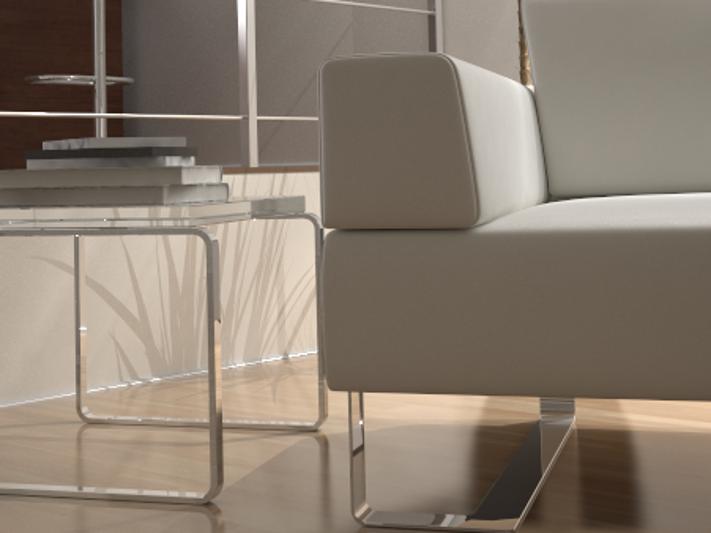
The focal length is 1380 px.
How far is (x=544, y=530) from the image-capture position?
68.9 inches

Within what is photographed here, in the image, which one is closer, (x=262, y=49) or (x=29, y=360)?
(x=29, y=360)

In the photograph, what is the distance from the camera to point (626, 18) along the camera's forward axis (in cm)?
215

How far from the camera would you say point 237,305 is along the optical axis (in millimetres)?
3184

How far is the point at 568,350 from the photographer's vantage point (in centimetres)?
155

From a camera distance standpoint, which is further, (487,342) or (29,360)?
(29,360)

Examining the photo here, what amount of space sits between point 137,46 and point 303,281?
5.22ft

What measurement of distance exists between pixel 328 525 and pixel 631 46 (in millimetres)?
880

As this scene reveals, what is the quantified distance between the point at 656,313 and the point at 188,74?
313cm

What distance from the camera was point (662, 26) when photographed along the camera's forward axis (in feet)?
6.99

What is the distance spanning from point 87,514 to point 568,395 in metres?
0.68

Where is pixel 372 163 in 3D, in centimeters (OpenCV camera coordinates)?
(2, -12, 159)

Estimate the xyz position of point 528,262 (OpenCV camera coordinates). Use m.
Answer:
(0.19, -0.01, 1.55)

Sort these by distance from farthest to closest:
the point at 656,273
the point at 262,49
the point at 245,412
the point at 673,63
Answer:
the point at 262,49 → the point at 245,412 → the point at 673,63 → the point at 656,273

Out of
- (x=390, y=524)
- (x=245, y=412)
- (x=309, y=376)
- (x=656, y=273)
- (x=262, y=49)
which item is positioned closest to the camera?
(x=656, y=273)

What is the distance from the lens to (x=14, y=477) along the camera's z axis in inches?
82.0

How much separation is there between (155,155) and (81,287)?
1.92ft

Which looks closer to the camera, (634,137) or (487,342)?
(487,342)

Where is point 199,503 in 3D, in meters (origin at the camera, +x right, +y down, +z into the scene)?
(-0.21, 0.31, 1.90)

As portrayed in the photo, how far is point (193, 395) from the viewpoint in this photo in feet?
9.19

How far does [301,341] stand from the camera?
11.0 feet

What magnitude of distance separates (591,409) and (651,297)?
1.08 meters

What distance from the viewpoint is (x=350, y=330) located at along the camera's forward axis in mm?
1615
